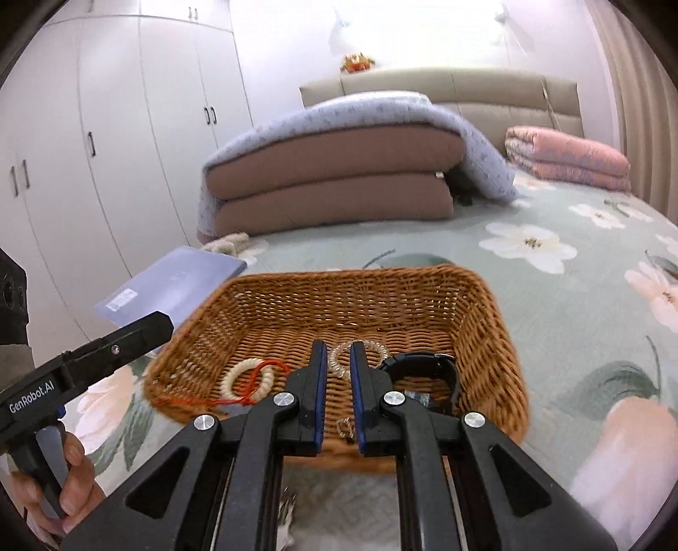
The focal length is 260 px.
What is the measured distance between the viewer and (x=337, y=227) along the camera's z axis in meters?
0.581

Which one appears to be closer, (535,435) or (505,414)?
(505,414)

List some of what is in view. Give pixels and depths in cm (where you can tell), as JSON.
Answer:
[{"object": "purple flat box", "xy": [178, 283], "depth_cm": 39.8}, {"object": "clear bead bracelet", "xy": [339, 360]}, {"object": "white bead bracelet", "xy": [237, 372]}, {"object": "brown wicker basket", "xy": [491, 313], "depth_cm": 17.3}, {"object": "pink blanket", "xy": [568, 157]}, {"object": "black watch", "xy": [428, 368], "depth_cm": 18.8}]

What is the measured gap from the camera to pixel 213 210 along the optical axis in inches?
26.00

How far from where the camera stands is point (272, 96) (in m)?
1.559

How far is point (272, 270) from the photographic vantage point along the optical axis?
1.501 feet

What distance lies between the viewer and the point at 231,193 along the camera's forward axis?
609 millimetres

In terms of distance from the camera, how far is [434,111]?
433mm

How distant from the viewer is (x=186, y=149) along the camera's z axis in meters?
1.164

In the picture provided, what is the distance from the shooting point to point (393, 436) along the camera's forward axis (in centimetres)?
6.8

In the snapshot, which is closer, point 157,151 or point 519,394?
point 519,394

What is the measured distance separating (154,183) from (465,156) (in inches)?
52.54

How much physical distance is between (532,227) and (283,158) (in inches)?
22.13

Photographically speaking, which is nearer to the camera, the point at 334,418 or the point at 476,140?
the point at 334,418

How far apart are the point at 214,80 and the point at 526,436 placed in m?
2.119

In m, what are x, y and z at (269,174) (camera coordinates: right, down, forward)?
(-0.159, -0.251, 0.557)

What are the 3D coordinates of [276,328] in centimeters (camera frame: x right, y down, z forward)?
(-7.1, 5.4, 29.7)

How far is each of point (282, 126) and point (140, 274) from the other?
438 millimetres
